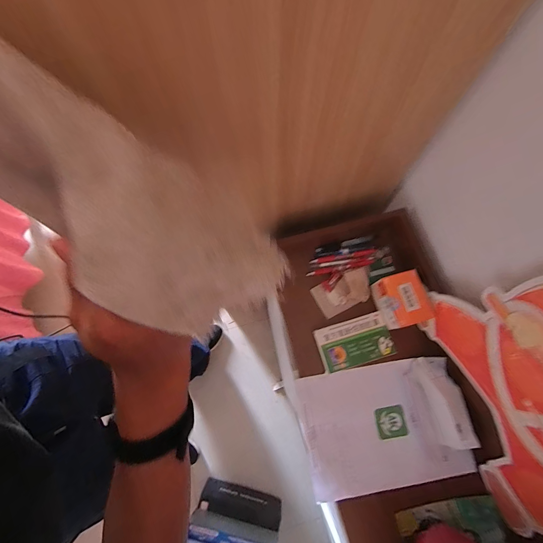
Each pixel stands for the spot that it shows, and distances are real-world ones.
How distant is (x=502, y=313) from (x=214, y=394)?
1081 millimetres

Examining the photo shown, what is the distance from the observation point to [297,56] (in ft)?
0.921

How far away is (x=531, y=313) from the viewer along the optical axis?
351mm

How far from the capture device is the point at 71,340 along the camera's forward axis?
0.587 m

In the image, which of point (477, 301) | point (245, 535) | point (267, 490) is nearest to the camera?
point (477, 301)

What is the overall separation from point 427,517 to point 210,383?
0.898 meters

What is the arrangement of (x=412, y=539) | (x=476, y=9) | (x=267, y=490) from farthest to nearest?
(x=267, y=490)
(x=412, y=539)
(x=476, y=9)

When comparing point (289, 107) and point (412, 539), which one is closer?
point (289, 107)

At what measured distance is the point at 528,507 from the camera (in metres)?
0.422

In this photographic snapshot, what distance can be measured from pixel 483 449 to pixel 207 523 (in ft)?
2.948

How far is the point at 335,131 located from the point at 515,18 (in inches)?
8.05

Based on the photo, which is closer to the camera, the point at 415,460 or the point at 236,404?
the point at 415,460

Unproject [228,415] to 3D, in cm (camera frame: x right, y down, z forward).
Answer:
(-17.8, 59.7, 115.4)

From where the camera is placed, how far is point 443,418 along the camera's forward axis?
509 mm

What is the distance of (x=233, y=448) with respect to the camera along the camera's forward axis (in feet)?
3.605

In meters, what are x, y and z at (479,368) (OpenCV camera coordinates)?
(0.334, 0.156, 0.449)

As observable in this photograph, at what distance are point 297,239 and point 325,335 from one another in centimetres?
19.5

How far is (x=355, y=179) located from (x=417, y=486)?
56.0cm

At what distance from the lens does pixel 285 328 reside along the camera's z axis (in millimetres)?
587

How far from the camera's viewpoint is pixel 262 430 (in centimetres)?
112.5

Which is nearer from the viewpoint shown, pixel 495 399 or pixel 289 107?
pixel 289 107

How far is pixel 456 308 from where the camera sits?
46.8 cm

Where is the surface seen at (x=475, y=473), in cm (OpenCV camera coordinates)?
(36.4, 36.2, 49.9)
